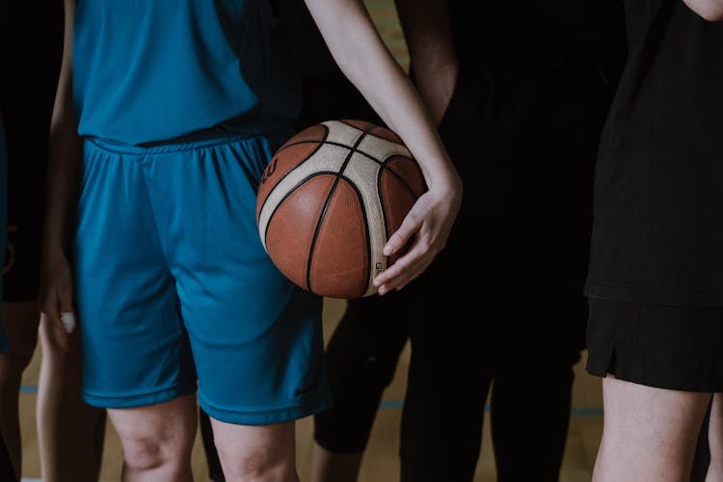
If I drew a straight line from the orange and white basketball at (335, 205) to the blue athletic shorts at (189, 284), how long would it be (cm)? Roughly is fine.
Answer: Approximately 26 centimeters
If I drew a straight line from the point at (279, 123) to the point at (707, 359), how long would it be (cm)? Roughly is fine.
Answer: Approximately 66 centimeters
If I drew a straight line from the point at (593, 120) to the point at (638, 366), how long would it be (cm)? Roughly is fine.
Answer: Approximately 41 centimeters
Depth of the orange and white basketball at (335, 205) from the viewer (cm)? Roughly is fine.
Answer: Approximately 173 centimeters
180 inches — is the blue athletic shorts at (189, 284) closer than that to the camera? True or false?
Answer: True
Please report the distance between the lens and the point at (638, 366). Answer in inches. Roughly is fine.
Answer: Approximately 66 inches
